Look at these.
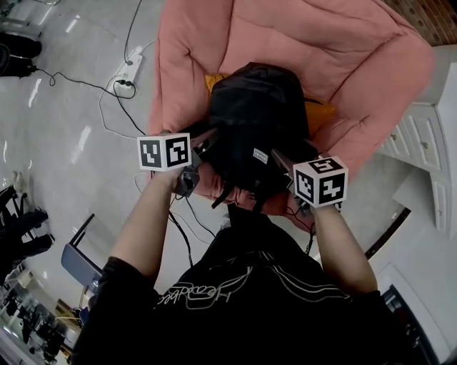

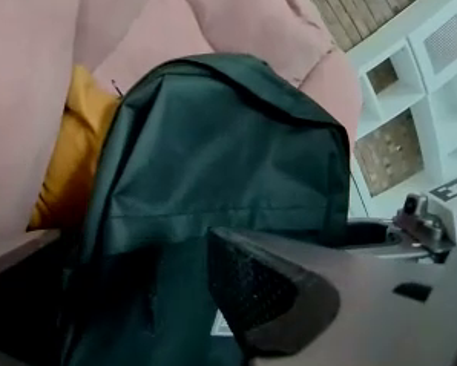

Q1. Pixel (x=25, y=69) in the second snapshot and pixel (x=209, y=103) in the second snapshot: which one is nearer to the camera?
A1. pixel (x=25, y=69) in the second snapshot

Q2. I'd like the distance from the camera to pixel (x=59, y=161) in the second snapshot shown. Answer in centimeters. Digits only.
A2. 14.6

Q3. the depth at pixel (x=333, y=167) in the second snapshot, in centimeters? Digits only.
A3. 23.5

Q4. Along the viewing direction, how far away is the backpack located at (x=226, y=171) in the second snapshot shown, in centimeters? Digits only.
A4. 17.9

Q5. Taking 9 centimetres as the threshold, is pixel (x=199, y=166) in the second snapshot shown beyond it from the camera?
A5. yes

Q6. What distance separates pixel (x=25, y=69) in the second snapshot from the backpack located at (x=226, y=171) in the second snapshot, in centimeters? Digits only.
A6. 14.8

